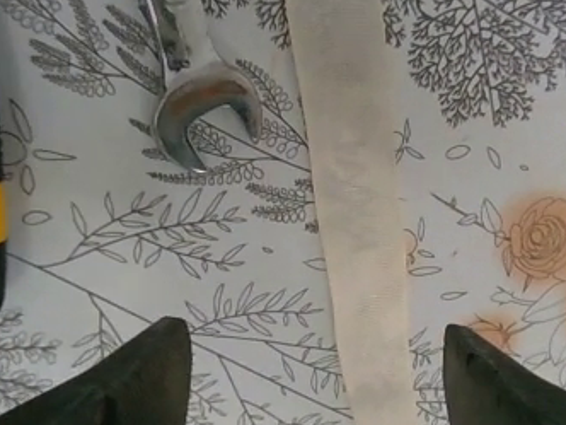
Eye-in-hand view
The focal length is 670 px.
Along the viewing direction, how far away is the ribbon at (341, 147) in cm? Leave out the unit.
=> 18.1
Along the viewing direction, how far away is the surface at (75, 350) in cm? Leave out the unit.
=> 17.8
Along the viewing direction, how far away is the silver spanner at (179, 45) in cm? Leave out the unit.
=> 15.9
Along the viewing direction, how far away is the surface at (399, 244) in cm? Leave out the unit.
=> 19.4
Along the viewing direction, how far away is the surface at (4, 238) in cm? Leave out the unit.
=> 15.5
Along the viewing direction, how far away is the surface at (471, 231) in cm? Leave out the unit.
=> 20.0
How far is it from the ribbon at (341, 147) over to the surface at (379, 396) in cm? Leave out the unit.
=> 8.2
From where this photo was taken, how far away is the surface at (379, 396) in cm? Leave out the unit.
=> 20.8
